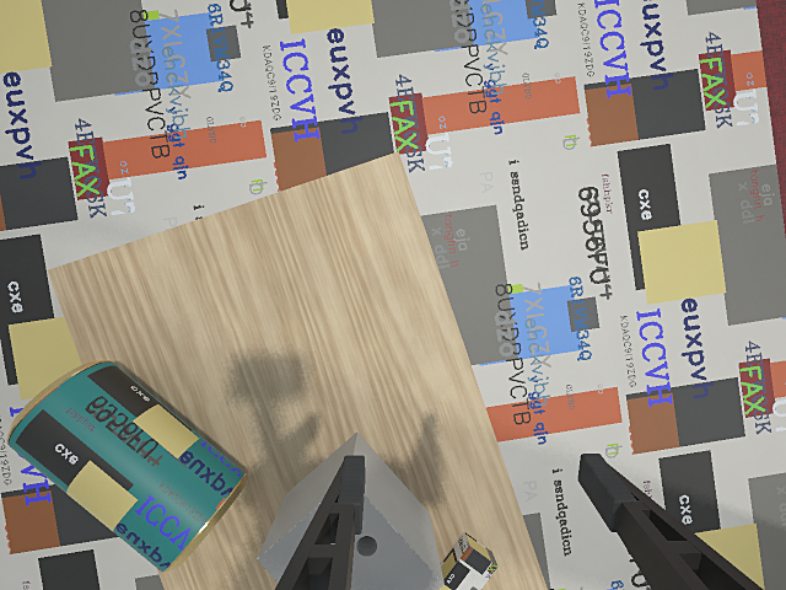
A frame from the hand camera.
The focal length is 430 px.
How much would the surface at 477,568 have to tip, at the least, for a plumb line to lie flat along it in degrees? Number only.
90

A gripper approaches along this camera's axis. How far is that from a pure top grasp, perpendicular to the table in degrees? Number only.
2

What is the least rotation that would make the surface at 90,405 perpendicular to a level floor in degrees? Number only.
45

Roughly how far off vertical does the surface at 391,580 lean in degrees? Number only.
90

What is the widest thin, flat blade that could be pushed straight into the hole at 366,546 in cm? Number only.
1.1

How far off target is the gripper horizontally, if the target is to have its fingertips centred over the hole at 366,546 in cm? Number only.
9.1

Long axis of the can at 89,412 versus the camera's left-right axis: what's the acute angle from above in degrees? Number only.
41

